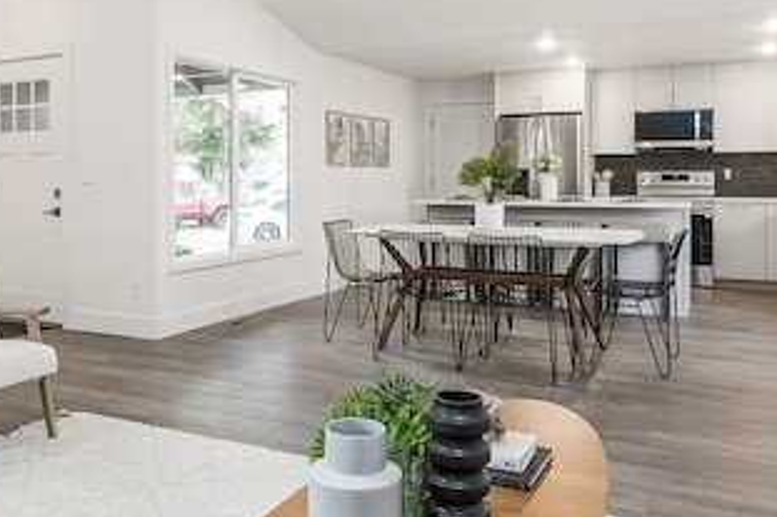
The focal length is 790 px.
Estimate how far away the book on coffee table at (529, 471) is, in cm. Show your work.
Endpoints: (490, 481), (552, 454)
Physical size: about 15.2 cm
Size in the image = sqrt((552 - 490)^2 + (481 - 454)^2) = 68 px
Depth = focal length * physical size / size in the image = 790 * 15.2 / 68 = 176.6 cm
